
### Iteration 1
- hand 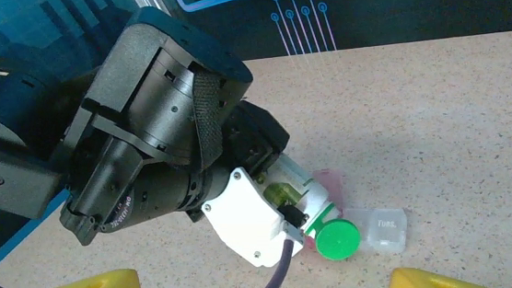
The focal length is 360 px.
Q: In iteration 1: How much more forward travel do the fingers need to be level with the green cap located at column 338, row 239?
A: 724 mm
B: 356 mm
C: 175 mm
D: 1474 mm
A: C: 175 mm

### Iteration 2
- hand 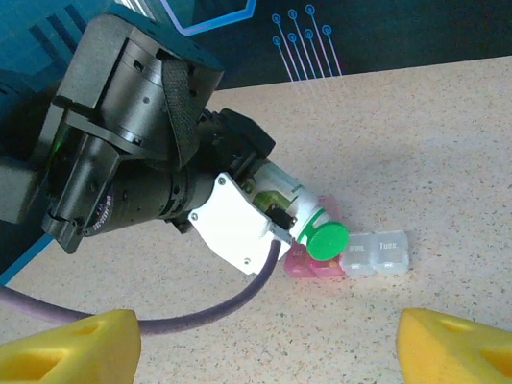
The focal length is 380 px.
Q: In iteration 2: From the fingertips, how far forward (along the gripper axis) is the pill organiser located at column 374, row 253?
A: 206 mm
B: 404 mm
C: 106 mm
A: A: 206 mm
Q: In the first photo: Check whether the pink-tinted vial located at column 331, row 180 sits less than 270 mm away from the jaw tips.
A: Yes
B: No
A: B: No

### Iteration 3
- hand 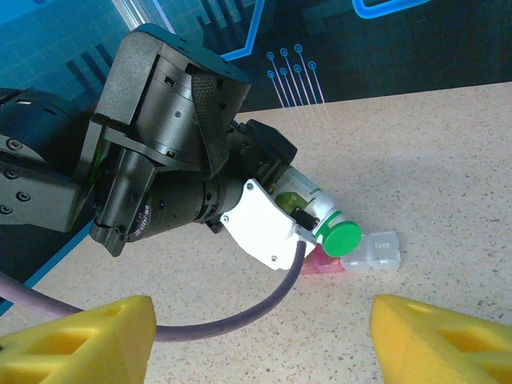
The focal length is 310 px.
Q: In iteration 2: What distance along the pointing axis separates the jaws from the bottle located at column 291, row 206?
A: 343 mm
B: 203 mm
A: B: 203 mm

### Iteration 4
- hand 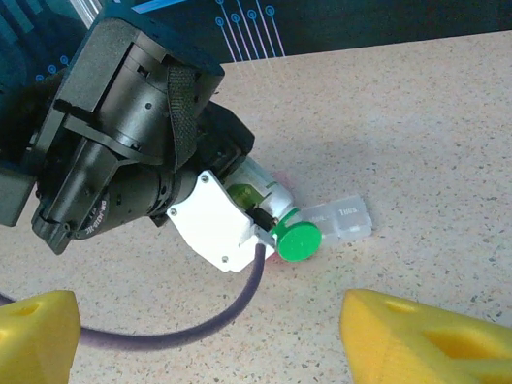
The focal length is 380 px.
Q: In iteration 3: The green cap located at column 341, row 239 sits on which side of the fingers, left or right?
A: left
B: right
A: B: right
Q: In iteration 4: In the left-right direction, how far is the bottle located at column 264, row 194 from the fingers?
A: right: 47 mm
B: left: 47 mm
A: A: right: 47 mm
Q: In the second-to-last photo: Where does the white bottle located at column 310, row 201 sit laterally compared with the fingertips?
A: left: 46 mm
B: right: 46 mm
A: B: right: 46 mm
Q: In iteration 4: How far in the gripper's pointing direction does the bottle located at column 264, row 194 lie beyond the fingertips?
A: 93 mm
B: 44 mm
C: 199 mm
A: C: 199 mm
